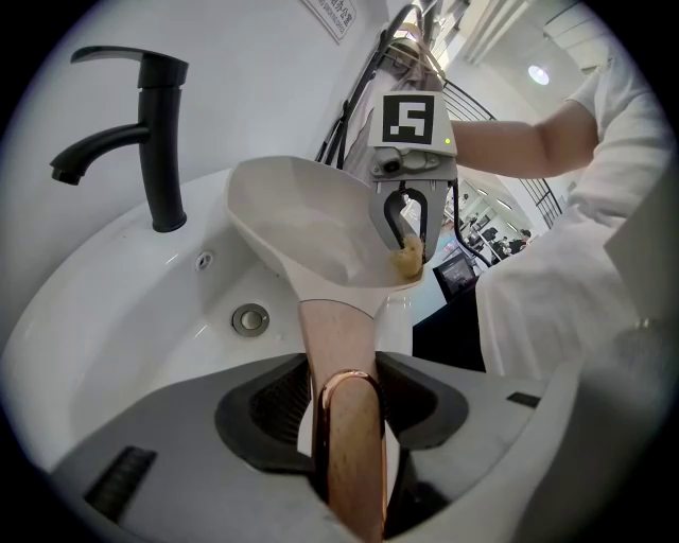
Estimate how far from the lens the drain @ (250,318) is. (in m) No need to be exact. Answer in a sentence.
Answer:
The drain @ (250,318) is at a depth of 0.24 metres.
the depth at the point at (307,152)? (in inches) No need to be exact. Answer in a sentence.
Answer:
In camera coordinates, the point at (307,152) has a depth of 18 inches.
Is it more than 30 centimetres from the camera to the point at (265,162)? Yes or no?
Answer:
No.
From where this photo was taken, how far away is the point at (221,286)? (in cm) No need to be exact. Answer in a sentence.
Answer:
The distance between the lens and the point at (221,286) is 22 centimetres.
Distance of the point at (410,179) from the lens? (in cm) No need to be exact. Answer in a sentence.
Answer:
The range from the camera to the point at (410,179) is 17 centimetres.
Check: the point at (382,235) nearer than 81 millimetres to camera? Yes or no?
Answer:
No.
